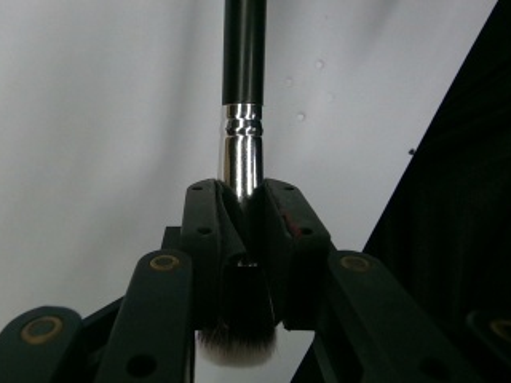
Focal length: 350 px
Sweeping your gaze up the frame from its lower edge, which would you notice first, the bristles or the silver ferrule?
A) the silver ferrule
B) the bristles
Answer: B)
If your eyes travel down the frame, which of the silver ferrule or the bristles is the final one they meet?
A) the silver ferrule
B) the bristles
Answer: B)
